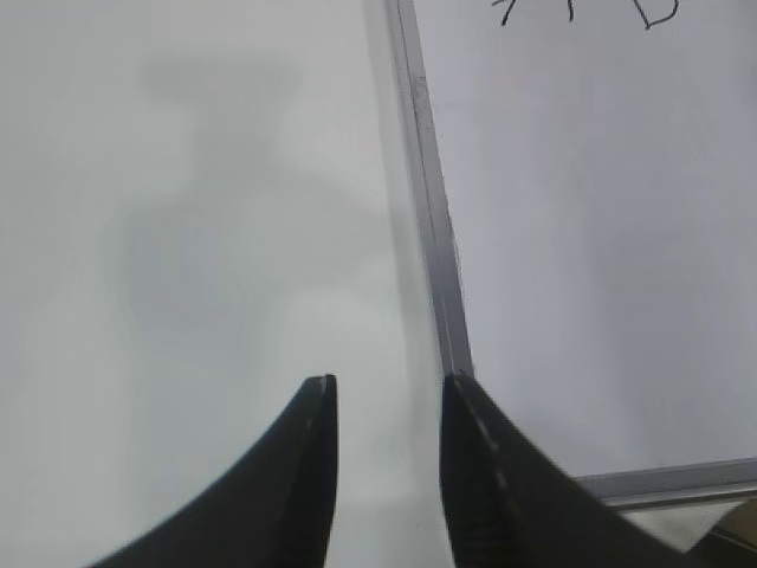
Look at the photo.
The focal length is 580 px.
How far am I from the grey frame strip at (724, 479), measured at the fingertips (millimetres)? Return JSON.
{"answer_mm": 311}
